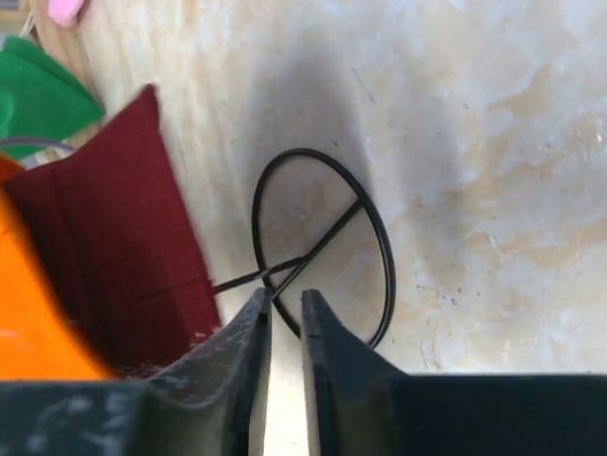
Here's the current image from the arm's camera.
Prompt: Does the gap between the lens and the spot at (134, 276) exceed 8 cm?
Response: Yes

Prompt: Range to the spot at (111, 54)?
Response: Approximately 54.2 cm

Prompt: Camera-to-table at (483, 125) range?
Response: Approximately 18.7 cm

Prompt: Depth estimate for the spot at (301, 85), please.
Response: Approximately 27.4 cm

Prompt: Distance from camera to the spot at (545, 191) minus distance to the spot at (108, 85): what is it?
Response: Approximately -40.6 cm

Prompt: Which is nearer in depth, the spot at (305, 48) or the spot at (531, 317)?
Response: The spot at (531, 317)

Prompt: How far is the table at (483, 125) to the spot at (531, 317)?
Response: Approximately 8.3 cm

